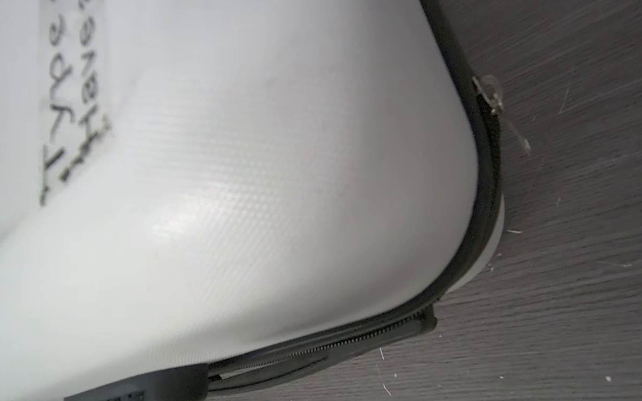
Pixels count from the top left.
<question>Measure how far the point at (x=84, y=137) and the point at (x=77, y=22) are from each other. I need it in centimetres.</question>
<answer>3.5 centimetres.</answer>
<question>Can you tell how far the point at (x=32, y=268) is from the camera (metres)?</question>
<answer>0.093 metres.</answer>
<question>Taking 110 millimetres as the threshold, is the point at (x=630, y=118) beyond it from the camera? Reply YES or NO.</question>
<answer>YES.</answer>
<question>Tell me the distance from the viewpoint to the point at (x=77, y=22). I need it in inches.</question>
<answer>3.9 inches.</answer>
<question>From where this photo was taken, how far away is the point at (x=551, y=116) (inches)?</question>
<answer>8.5 inches.</answer>
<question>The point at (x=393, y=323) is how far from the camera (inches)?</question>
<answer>4.7 inches.</answer>
